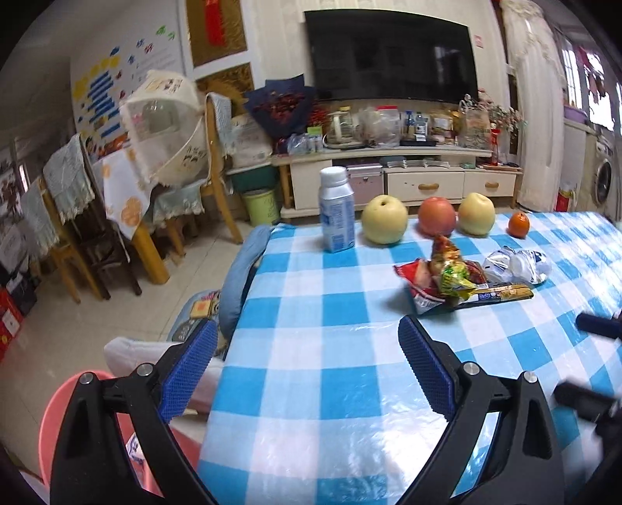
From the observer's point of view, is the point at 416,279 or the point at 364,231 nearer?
the point at 416,279

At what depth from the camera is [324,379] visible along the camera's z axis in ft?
0.69

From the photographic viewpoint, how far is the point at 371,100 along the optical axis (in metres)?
1.29

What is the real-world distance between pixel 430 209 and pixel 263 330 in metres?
0.33

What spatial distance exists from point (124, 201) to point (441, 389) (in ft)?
4.19

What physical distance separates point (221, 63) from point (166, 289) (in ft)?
4.93

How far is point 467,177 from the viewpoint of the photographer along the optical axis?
123.2 centimetres

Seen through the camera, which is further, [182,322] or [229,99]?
[229,99]

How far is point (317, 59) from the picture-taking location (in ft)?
3.72

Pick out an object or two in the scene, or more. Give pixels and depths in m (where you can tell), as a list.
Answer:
- cushioned chair [233,288]: 0.346 m
- red apple [436,216]: 0.365 m
- small orange [519,224]
- white bottle [336,212]: 0.357 m
- crumpled silver-white bag [517,266]
- pink bin [55,420]

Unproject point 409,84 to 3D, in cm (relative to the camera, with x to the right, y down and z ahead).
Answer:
(67.7, -112.7, 118.0)

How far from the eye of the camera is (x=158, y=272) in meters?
1.15

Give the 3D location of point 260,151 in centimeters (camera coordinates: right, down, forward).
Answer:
(-29.0, -63.7, 136.5)

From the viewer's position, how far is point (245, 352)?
24.8 centimetres

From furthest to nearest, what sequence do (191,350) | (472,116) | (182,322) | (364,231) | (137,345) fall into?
(472,116), (182,322), (364,231), (137,345), (191,350)

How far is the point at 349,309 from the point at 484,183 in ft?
5.24

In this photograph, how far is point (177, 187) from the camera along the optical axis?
1137 mm

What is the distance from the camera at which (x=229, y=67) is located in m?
1.18
